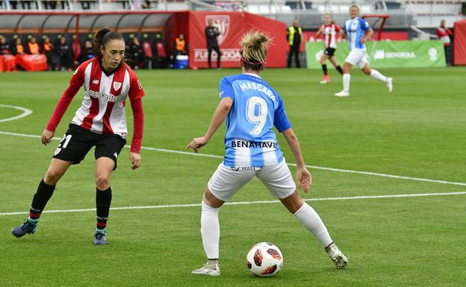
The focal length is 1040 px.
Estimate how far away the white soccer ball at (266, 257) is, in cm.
767.6
